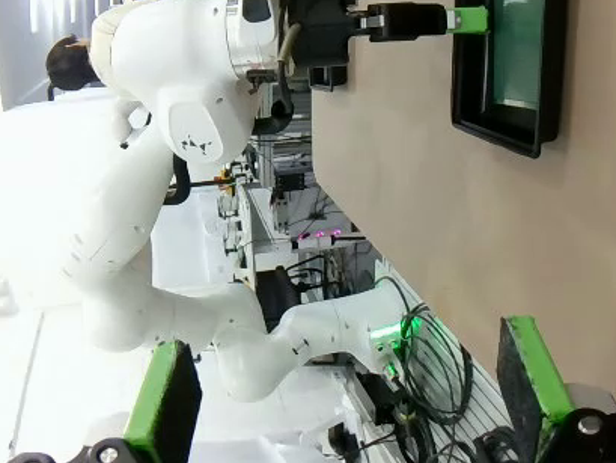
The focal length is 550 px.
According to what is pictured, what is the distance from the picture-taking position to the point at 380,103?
0.756 meters

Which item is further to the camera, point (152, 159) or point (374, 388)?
point (374, 388)

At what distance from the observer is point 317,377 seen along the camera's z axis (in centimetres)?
366.6

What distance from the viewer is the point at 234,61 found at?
45.8cm

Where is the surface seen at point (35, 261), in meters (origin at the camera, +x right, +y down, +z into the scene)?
(-2.140, 0.256, 3.940)

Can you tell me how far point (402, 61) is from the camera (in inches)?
26.15

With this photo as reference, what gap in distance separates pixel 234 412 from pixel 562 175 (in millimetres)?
3200

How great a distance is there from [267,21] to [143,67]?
131 millimetres

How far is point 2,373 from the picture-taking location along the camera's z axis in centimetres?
349.1

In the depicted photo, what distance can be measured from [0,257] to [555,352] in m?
4.307

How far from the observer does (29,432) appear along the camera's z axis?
3.107 meters

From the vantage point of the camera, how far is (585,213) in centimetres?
38.1

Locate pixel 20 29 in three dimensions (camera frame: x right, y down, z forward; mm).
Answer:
(-2407, -1592, 3870)

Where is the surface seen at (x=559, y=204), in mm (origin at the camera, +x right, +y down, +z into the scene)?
(203, -20, 411)

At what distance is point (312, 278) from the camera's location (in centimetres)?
362.6

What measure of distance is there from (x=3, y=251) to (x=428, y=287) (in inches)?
159.49

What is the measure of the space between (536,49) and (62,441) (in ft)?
11.632

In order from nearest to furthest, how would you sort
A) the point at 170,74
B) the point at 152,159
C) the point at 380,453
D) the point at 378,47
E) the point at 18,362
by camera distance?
the point at 170,74
the point at 152,159
the point at 378,47
the point at 380,453
the point at 18,362

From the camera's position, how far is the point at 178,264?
2.729 m

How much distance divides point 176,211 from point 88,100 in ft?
5.083

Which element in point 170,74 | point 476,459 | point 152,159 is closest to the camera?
point 170,74

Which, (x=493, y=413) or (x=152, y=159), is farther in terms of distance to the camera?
(x=493, y=413)

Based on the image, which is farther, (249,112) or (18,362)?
(18,362)
